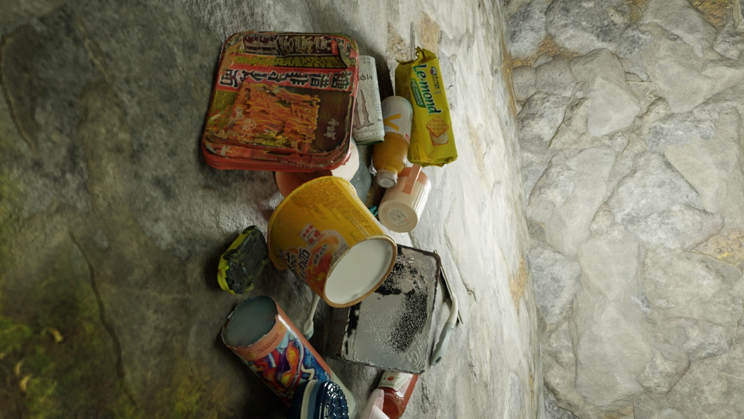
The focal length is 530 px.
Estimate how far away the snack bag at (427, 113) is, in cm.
110.2
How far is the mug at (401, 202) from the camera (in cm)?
100.3
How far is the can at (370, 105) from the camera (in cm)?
92.1
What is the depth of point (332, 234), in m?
0.597
